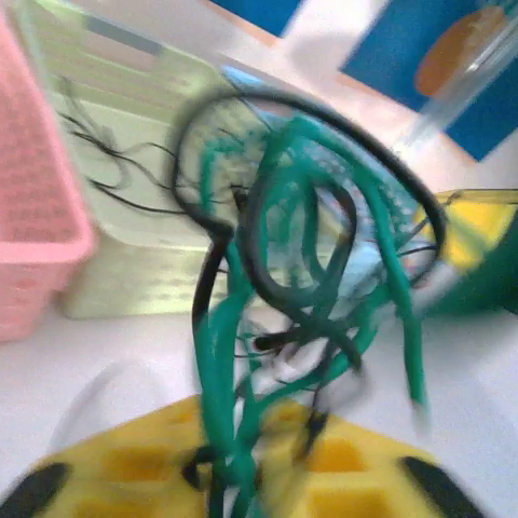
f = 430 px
Question: Is the grey strip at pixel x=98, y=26 lost if only the right half of the frame is kept?
Answer: yes

Question: From the point of view of a person staring straight into this camera, is the grey strip toward their right or left?
Answer: right

Question: Should a centred tool travel away from or towards the right side of the frame to grab the pale green basket at pixel x=134, y=81?
Answer: away from

